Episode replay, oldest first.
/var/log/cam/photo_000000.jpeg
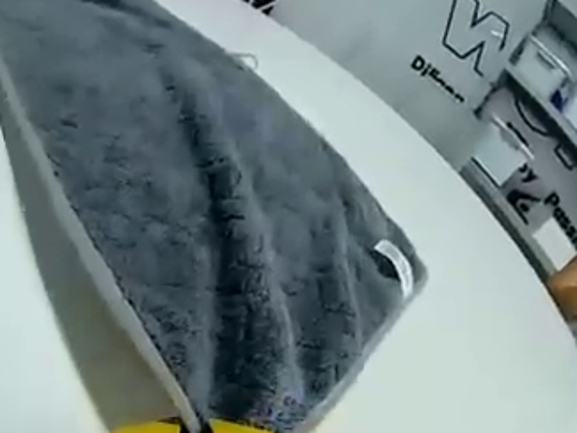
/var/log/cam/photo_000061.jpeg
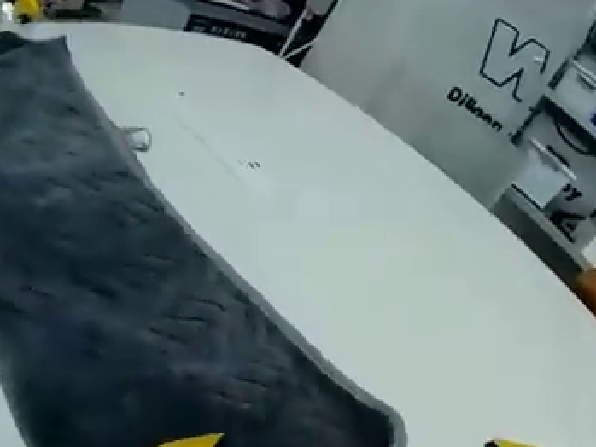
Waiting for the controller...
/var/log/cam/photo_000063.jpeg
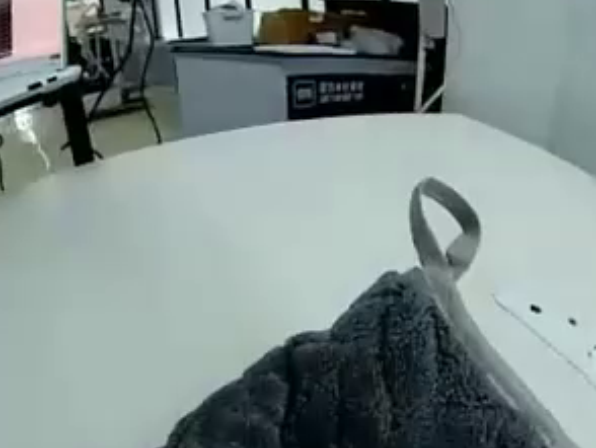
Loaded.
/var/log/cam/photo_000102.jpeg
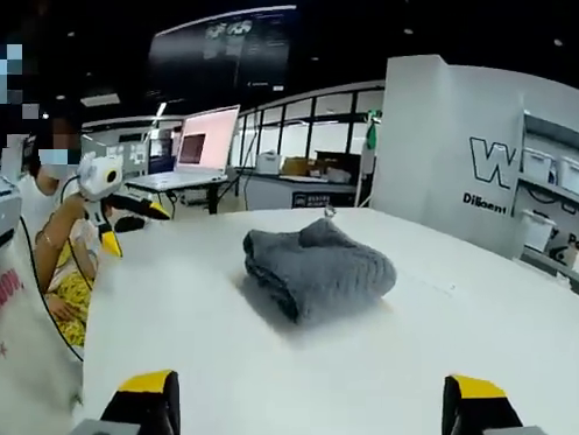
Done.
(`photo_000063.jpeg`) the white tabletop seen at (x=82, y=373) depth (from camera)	0.199 m
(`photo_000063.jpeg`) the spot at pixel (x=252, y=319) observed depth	0.249 m
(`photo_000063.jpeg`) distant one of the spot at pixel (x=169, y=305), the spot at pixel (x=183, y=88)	The spot at pixel (x=183, y=88)
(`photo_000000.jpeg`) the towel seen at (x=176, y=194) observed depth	0.198 m
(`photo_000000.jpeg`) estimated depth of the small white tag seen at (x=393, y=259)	0.294 m
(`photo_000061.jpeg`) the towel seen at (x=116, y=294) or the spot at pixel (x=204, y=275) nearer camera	The towel seen at (x=116, y=294)
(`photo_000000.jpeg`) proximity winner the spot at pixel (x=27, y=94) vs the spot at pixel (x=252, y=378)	The spot at pixel (x=252, y=378)
